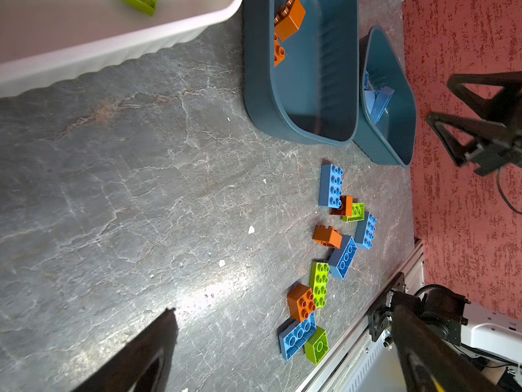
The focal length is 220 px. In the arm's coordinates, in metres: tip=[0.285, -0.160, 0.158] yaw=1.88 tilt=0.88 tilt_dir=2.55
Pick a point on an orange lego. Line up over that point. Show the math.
Orange lego: pixel (301, 304)
Spot straight below the gripper: (170, 259)
Offset right in the image ≈ 0.159 m
Offset up in the image ≈ -0.079 m
Image right, in the arm's axes = (cos(yaw), sin(yaw)) = (cos(1.88), sin(1.88)) = (-0.304, 0.953)
Image up, in the arm's axes = (-sin(yaw), cos(yaw)) = (-0.953, -0.304)
Move = offset right * image right + offset up * image up = 0.159 * (-0.304, 0.953) + (-0.079) * (-0.953, -0.304) = (0.027, 0.176) m
Target = tip + move = (0.285, -0.160) + (0.027, 0.176) = (0.312, 0.016) m
Distance to move = sqrt(0.027^2 + 0.176^2) = 0.178 m
Already lined up (within 0.02 m)? 0.178 >= 0.02, so no
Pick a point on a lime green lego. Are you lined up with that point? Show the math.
Lime green lego: pixel (316, 346)
Spot straight below the gripper: (170, 259)
Offset right in the image ≈ 0.197 m
Offset up in the image ≈ -0.149 m
Image right, in the arm's axes = (cos(yaw), sin(yaw)) = (cos(1.88), sin(1.88)) = (-0.304, 0.953)
Image up, in the arm's axes = (-sin(yaw), cos(yaw)) = (-0.953, -0.304)
Move = offset right * image right + offset up * image up = 0.197 * (-0.304, 0.953) + (-0.149) * (-0.953, -0.304) = (0.082, 0.233) m
Target = tip + move = (0.285, -0.160) + (0.082, 0.233) = (0.367, 0.073) m
Distance to move = sqrt(0.082^2 + 0.233^2) = 0.247 m
Lined up (within 0.02 m)? 0.247 >= 0.02, so no
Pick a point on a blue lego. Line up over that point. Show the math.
Blue lego: pixel (342, 256)
Spot straight below the gripper: (170, 259)
Offset right in the image ≈ 0.262 m
Offset up in the image ≈ -0.037 m
Image right, in the arm's axes = (cos(yaw), sin(yaw)) = (cos(1.88), sin(1.88)) = (-0.304, 0.953)
Image up, in the arm's axes = (-sin(yaw), cos(yaw)) = (-0.953, -0.304)
Move = offset right * image right + offset up * image up = 0.262 * (-0.304, 0.953) + (-0.037) * (-0.953, -0.304) = (-0.044, 0.261) m
Target = tip + move = (0.285, -0.160) + (-0.044, 0.261) = (0.241, 0.101) m
Distance to move = sqrt((-0.044)^2 + 0.261^2) = 0.265 m
Already lined up (within 0.02 m)? 0.265 >= 0.02, so no
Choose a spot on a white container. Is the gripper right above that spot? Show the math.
White container: pixel (40, 41)
Spot straight below the gripper: (170, 259)
Offset right in the image ≈ -0.083 m
Offset up in the image ≈ 0.147 m
Image right, in the arm's axes = (cos(yaw), sin(yaw)) = (cos(1.88), sin(1.88)) = (-0.304, 0.953)
Image up, in the arm's axes = (-sin(yaw), cos(yaw)) = (-0.953, -0.304)
Move = offset right * image right + offset up * image up = -0.083 * (-0.304, 0.953) + 0.147 * (-0.953, -0.304) = (-0.115, -0.124) m
Target = tip + move = (0.285, -0.160) + (-0.115, -0.124) = (0.170, -0.284) m
Distance to move = sqrt((-0.115)^2 + (-0.124)^2) = 0.169 m
Lined up (within 0.02 m)? 0.169 >= 0.02, so no
